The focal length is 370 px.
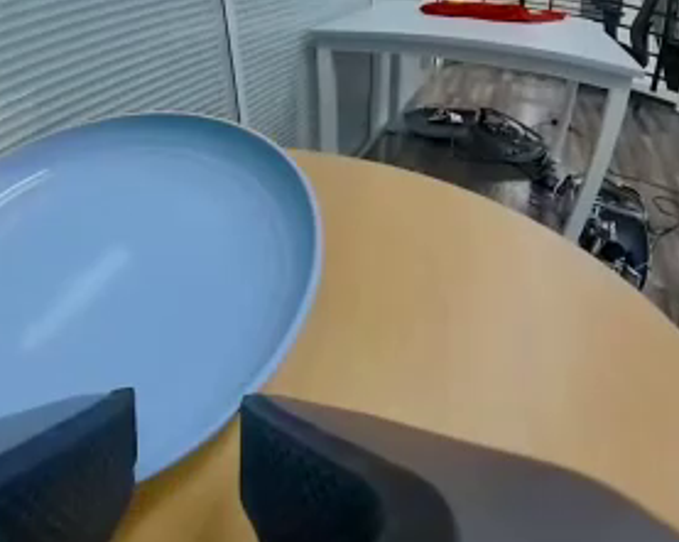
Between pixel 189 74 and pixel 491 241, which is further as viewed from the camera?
pixel 189 74

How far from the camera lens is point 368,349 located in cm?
25.3

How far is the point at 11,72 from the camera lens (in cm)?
37.2

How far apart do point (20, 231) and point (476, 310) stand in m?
0.305

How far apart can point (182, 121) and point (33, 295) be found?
0.430 feet

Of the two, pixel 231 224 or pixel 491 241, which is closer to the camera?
pixel 231 224

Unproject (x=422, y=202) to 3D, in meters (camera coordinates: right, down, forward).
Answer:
(0.081, -0.064, 0.373)

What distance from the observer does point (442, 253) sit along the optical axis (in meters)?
0.322

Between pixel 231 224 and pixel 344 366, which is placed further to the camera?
pixel 344 366

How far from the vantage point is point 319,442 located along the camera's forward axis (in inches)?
3.41

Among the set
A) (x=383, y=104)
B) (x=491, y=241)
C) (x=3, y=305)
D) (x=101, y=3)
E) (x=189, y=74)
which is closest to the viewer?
(x=3, y=305)

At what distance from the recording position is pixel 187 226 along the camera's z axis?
17.2 cm

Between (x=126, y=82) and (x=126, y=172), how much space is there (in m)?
0.598

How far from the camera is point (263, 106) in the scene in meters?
1.065

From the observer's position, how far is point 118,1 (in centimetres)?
49.9

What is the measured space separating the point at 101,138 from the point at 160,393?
16.3 cm

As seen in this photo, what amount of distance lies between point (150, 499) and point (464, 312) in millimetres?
228

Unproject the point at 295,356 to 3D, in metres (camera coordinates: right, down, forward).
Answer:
(-0.026, 0.055, 0.244)

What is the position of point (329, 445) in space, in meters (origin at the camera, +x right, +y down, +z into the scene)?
(0.000, 0.039, 0.085)

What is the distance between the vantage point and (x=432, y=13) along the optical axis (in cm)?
132.7

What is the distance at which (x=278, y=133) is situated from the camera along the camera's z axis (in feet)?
3.932

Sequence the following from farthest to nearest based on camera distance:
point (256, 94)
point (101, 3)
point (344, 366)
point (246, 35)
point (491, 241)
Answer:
1. point (256, 94)
2. point (246, 35)
3. point (101, 3)
4. point (491, 241)
5. point (344, 366)

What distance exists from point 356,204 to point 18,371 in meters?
0.311
